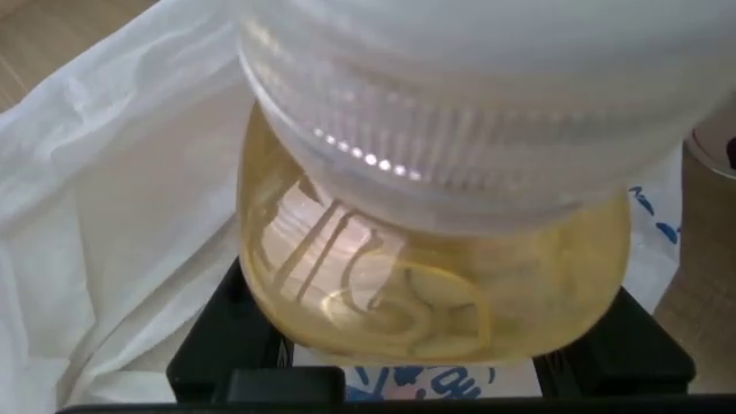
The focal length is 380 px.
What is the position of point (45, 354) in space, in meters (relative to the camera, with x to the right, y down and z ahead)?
(-0.158, 0.074, 0.182)

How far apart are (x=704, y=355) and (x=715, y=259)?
0.049 meters

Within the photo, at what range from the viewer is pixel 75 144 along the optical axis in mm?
184

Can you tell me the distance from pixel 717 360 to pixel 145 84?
0.290m

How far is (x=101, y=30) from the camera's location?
1.178 feet

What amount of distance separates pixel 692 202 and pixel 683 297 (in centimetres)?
5.3

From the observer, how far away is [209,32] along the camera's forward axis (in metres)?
0.184

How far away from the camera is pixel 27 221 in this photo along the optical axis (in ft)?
0.593

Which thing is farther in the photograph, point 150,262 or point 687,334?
point 150,262

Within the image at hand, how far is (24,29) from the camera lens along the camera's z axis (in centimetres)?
38.3

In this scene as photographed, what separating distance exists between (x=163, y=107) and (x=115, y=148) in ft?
0.109

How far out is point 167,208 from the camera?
0.697 feet

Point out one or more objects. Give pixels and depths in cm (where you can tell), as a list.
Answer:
- bag (127, 219): 20.5 cm
- bottle (437, 240)

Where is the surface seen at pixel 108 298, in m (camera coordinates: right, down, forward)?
(-0.138, 0.050, 0.199)

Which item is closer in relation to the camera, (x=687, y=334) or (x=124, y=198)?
(x=687, y=334)

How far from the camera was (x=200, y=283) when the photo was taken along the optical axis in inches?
8.15

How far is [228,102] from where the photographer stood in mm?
210
